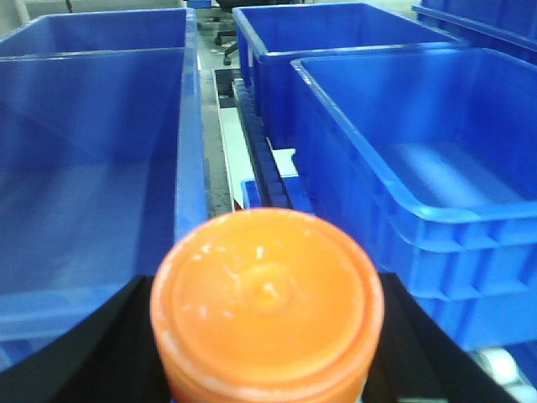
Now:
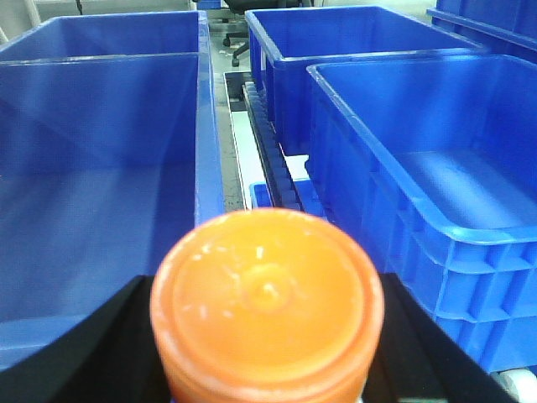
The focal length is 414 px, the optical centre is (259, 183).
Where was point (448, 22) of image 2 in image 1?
[432, 17]
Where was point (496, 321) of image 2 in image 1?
[468, 299]
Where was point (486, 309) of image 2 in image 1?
[458, 288]
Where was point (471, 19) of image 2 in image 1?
[454, 15]
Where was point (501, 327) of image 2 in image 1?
[474, 305]
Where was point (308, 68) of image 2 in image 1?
[292, 62]
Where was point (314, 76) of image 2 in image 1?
[297, 70]
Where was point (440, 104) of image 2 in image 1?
[423, 97]
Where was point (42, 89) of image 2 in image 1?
[30, 85]
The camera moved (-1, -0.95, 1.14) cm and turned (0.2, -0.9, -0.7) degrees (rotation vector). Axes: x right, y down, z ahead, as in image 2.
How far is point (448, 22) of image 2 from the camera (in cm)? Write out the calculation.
In image 1: (432, 17)
Lens distortion: small
With the camera's turn undone = (432, 17) rotated by (-0.2, 0.9, 0.7) degrees = (441, 20)
Shift in x = 441 - 448 = -7 px, too small to triangulate
Depth ≈ 95.1 cm
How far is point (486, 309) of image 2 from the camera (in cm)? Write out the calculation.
In image 1: (458, 288)
Lens distortion: small
With the camera's turn undone = (458, 288) rotated by (-0.2, 0.9, 0.7) degrees = (465, 293)
Shift in x = 465 - 486 = -21 px
Pixels from centre = 465 - 259 = 206 px
Depth = (focal length · move right - pixels from centre · move ahead) / shift = (414 · (-1) - 206 · 1.14) / (-21) = (-414 - 234.84) / (-21) = -648.84 / (-21) = 30.9 cm
